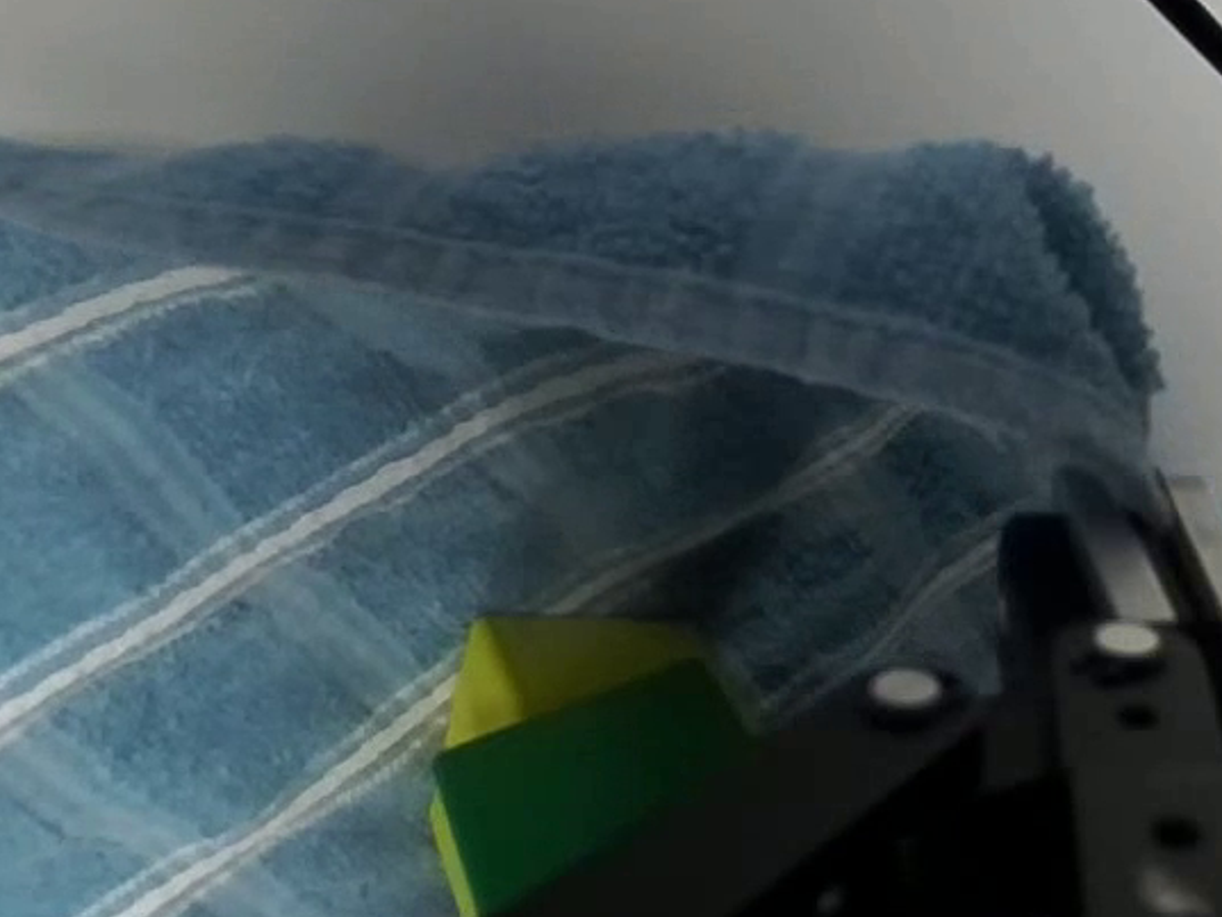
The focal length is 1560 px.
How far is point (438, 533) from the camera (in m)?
0.29
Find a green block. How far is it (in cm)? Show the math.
Location: (551, 786)
Edge pixels: (454, 841), (717, 683)
Span in pixels = sqrt((717 - 454)**2 + (841 - 683)**2) = 307 px
True span ~ 5.8 cm
Depth = focal length * true span / span in pixels = 1560 * 5.8 / 307 = 29.5 cm
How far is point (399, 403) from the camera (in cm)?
28.4
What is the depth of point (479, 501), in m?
0.30
